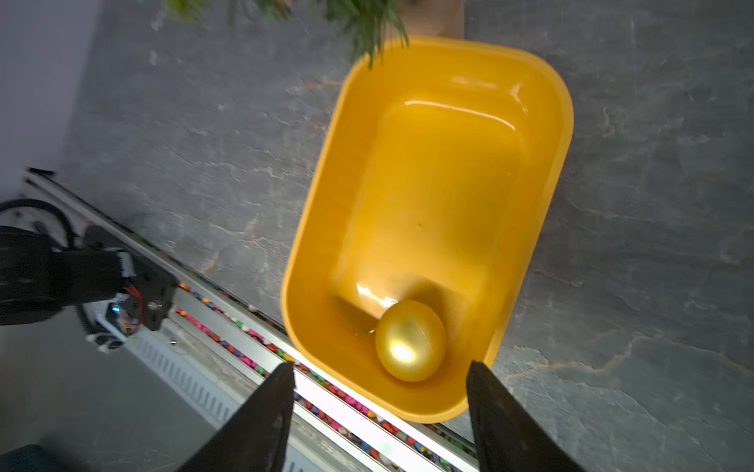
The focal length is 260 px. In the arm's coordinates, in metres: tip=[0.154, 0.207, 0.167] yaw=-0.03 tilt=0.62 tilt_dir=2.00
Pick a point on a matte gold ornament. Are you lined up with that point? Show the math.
Matte gold ornament: pixel (410, 341)
Going straight down, the gripper lands at: (426, 311)
Error right in the picture ~ -0.011 m
Error up in the picture ~ -0.019 m
Picture right, in the arm's axes = (cos(yaw), sin(yaw)) = (cos(-0.03), sin(-0.03)) = (1.000, -0.030)
Picture up, in the arm's axes = (-sin(yaw), cos(yaw)) = (0.030, 1.000)
Move = error right * picture right + error up * picture up = -0.011 * (1.000, -0.030) + (-0.019) * (0.030, 1.000) = (-0.012, -0.019) m
Target = tip + move = (0.154, 0.207) + (-0.012, -0.019) = (0.142, 0.188) m
Distance to move = sqrt((-0.012)**2 + (-0.019)**2) = 0.022 m
Lined up (within 0.02 m)? 0.022 >= 0.02, so no
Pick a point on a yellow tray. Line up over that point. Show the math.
Yellow tray: pixel (309, 228)
Going straight down, the gripper lands at: (426, 311)
Error right in the picture ~ -0.094 m
Error up in the picture ~ 0.062 m
Picture right, in the arm's axes = (cos(yaw), sin(yaw)) = (cos(-0.03), sin(-0.03)) = (1.000, -0.030)
Picture up, in the arm's axes = (-sin(yaw), cos(yaw)) = (0.030, 1.000)
Move = error right * picture right + error up * picture up = -0.094 * (1.000, -0.030) + 0.062 * (0.030, 1.000) = (-0.092, 0.065) m
Target = tip + move = (0.154, 0.207) + (-0.092, 0.065) = (0.062, 0.272) m
Distance to move = sqrt((-0.092)**2 + 0.065**2) = 0.113 m
Lined up already (within 0.02 m)? 0.113 >= 0.02, so no
